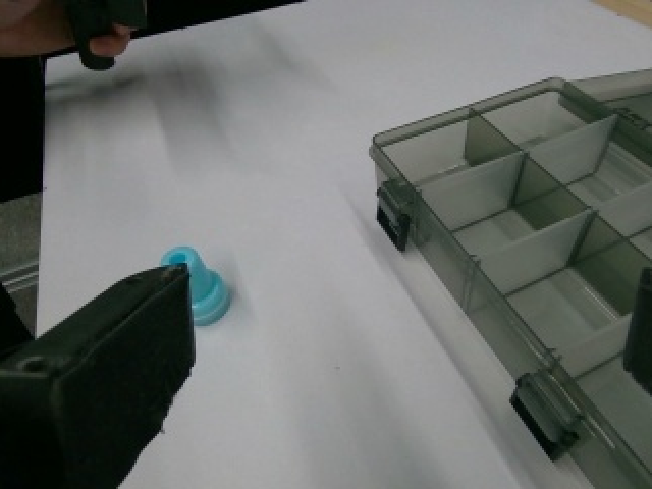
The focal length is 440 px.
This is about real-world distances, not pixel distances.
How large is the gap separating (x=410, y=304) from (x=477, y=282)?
47 mm

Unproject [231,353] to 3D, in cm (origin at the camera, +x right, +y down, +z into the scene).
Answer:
(-4.4, 5.2, 21.5)

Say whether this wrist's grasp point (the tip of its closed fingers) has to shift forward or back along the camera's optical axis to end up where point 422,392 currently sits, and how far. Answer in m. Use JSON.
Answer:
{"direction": "forward", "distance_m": 0.077}

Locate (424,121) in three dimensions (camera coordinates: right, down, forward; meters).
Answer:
(0.056, -0.069, 0.245)

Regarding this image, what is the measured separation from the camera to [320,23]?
45.0 centimetres

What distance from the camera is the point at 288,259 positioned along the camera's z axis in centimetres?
24.9

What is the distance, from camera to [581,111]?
251 millimetres

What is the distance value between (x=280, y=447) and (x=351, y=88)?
0.908ft

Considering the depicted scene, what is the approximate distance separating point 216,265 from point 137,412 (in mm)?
186

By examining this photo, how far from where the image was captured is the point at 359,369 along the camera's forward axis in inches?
7.87

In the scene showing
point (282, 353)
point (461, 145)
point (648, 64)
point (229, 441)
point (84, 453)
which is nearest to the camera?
point (84, 453)

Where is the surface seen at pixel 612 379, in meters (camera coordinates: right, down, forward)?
(0.121, 0.058, 0.177)

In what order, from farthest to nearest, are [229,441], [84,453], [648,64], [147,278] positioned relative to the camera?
[648,64] > [229,441] > [147,278] > [84,453]

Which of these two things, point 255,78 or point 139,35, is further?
point 139,35

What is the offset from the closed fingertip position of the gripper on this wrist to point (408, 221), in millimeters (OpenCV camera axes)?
(23, -18, 108)

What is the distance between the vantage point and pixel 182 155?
0.327m

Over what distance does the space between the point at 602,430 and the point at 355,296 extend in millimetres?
123

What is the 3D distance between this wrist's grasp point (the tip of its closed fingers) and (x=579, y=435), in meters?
0.094

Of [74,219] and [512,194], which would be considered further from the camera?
[74,219]

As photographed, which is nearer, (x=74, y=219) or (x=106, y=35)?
(x=74, y=219)

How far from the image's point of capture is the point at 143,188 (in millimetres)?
308

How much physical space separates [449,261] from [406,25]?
1.030 feet

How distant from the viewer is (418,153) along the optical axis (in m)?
0.258

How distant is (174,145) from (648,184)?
11.86 inches

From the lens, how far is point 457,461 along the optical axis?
168mm

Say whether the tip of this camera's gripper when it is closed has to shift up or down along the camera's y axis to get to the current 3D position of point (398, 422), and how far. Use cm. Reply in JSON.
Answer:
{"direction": "down", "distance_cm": 6.8}

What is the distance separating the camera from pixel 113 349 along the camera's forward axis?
0.214 ft
